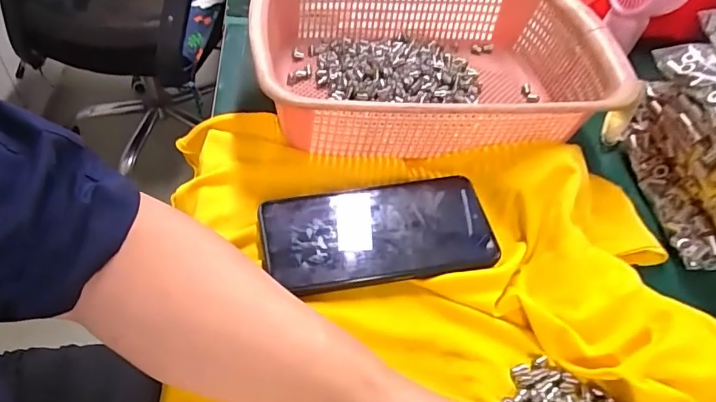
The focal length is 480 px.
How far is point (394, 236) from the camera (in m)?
0.339
